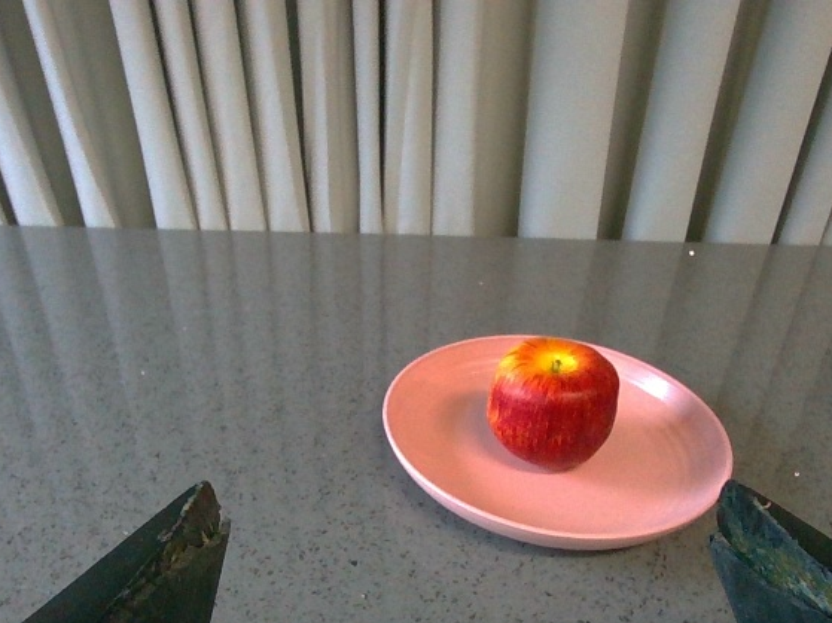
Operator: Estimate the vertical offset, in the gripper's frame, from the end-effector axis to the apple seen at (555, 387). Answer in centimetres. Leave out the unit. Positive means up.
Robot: -9.2
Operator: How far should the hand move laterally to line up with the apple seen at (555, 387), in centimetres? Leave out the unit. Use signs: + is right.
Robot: 6.9
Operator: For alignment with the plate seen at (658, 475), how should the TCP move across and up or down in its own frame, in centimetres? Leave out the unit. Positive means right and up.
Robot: (13.3, -14.8)
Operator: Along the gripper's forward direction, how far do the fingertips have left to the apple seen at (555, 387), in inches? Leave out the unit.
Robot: 7.1
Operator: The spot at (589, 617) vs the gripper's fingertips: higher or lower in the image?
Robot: lower
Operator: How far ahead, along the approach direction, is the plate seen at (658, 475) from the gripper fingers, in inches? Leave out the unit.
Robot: 7.0
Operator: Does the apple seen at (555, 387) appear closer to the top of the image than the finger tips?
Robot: yes
